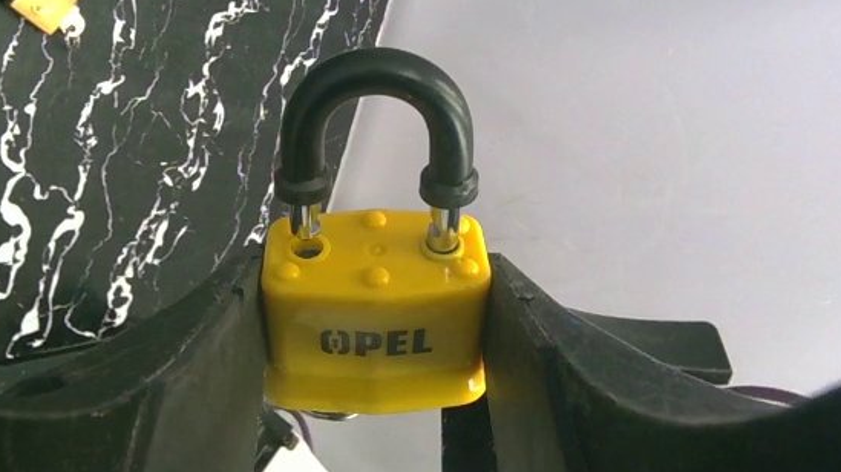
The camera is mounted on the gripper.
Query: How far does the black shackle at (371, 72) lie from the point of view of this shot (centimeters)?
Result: ~10.7 centimeters
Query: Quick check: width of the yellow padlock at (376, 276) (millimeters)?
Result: ~42 millimeters
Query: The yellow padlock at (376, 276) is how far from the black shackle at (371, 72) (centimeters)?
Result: ~3.8 centimeters
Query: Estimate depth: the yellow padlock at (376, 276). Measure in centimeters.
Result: ~12.1 centimeters
